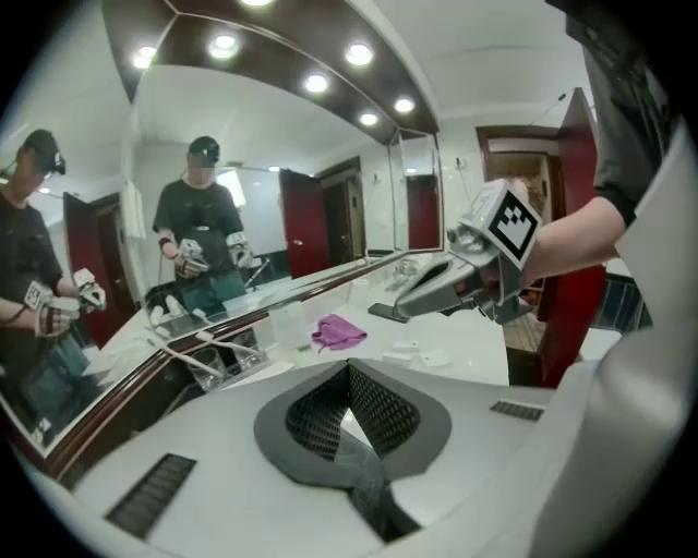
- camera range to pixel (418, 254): 1.29 meters.
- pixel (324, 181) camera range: 2.03 meters.
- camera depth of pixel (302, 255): 1.98 meters.
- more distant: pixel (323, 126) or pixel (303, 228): Pixel (303, 228).
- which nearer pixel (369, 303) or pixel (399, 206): Pixel (369, 303).
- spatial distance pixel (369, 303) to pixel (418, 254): 0.81 meters.
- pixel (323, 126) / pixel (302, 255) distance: 1.42 meters.
